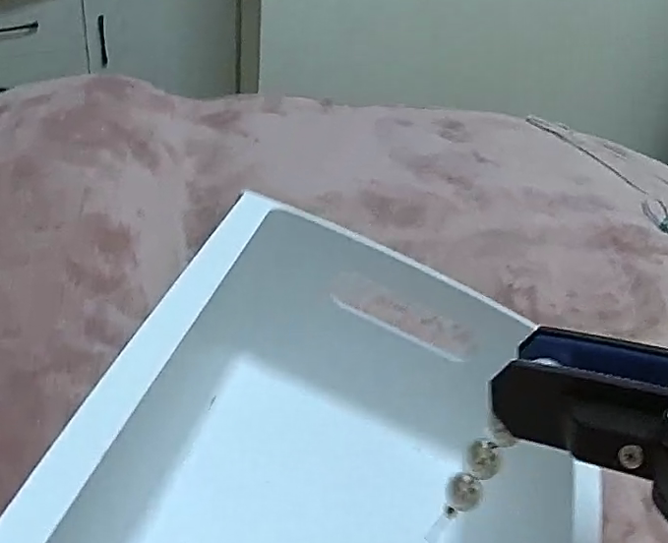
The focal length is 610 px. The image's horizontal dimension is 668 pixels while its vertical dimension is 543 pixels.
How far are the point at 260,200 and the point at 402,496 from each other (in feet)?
0.537

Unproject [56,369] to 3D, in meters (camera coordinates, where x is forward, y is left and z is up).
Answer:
(0.270, 0.135, -0.045)

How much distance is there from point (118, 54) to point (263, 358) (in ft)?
4.300

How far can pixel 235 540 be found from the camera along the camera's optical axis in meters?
0.247

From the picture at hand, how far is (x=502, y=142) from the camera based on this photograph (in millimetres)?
718

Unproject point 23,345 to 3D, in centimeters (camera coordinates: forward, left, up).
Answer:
(27.6, 15.7, -3.3)

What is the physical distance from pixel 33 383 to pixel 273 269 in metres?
0.129

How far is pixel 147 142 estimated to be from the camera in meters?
0.509

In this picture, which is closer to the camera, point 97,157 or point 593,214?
point 97,157

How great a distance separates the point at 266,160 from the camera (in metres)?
0.556

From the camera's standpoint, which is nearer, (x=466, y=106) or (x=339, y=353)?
(x=339, y=353)

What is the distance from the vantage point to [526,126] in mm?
785

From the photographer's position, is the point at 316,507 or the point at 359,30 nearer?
the point at 316,507

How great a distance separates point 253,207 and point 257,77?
102.2 cm

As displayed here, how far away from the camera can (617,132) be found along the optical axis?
150.2 cm

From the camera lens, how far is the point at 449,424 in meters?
0.322

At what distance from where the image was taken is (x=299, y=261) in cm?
29.5
